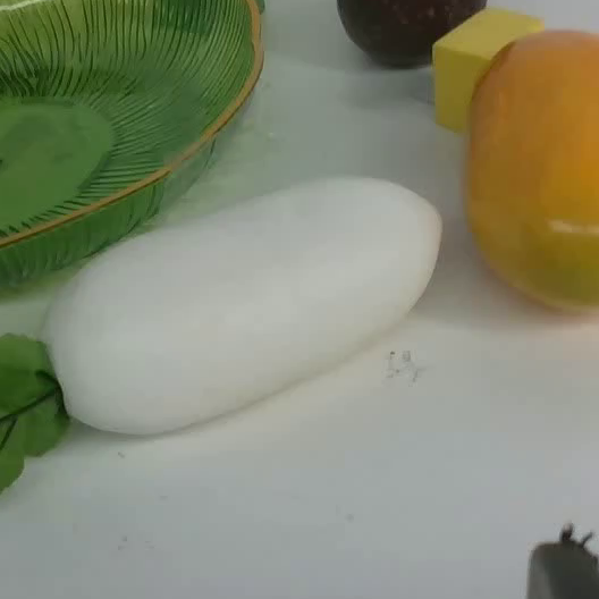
Question: Teleop here, how wide is the radish near column 243, row 298 so I can set the jaws?
(A) 0.096 m
(B) 0.056 m
(C) 0.032 m
Answer: B

Question: How long is the radish near column 243, row 298 from one end to the other?
(A) 0.220 m
(B) 0.120 m
(C) 0.403 m
Answer: B

Question: How far is the radish near column 243, row 298 from where the picture was taken?
(A) 0.281 m
(B) 0.608 m
Answer: A

